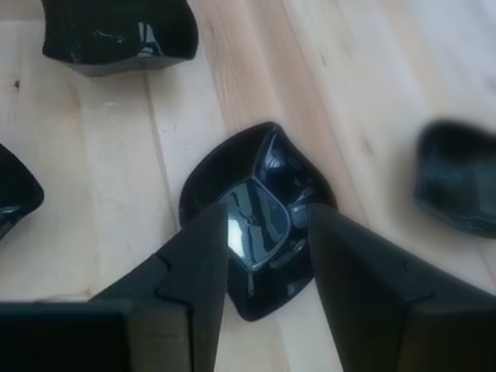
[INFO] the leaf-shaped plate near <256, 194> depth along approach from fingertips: 10.4 cm
